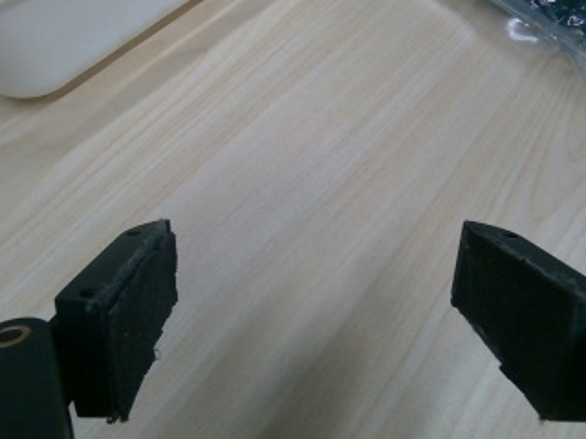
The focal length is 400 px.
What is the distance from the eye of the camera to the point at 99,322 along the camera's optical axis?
6.4 cm

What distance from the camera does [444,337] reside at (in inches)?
5.52

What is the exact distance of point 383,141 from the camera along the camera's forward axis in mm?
177

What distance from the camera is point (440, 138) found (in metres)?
0.180

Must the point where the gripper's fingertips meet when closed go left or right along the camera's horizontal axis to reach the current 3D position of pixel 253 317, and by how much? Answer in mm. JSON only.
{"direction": "left", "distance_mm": 20}

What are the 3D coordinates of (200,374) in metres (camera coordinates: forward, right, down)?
(0.130, -0.031, 0.051)

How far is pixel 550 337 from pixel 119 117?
0.175 meters

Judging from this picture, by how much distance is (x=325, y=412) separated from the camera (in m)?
0.127

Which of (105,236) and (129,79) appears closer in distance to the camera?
(105,236)

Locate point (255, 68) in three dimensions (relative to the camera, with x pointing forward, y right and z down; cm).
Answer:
(19.3, -1.8, -7.4)

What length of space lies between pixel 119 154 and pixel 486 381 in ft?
0.539

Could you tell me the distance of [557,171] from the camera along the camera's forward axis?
0.175 m

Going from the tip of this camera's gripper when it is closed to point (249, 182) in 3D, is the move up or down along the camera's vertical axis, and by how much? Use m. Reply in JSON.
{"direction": "up", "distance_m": 0.023}

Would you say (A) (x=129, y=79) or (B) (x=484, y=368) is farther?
(A) (x=129, y=79)

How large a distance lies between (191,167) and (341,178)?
0.207 ft

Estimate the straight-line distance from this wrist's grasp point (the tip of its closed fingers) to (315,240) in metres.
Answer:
0.040

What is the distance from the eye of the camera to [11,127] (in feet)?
0.559

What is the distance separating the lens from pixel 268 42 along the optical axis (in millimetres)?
202

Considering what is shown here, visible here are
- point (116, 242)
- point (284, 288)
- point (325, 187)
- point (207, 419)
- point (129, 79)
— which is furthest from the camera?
point (129, 79)

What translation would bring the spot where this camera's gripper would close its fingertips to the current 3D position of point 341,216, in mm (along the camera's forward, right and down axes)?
(46, 13, -9)

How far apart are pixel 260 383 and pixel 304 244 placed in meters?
0.052

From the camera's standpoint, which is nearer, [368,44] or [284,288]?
[284,288]

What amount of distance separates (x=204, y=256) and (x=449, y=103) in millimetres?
134

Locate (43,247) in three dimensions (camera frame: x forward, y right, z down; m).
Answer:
(0.146, -0.094, 0.011)

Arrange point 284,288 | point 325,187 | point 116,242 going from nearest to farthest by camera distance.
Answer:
1. point 116,242
2. point 284,288
3. point 325,187

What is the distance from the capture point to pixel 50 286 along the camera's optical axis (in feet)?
0.458

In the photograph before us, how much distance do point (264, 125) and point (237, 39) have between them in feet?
0.190
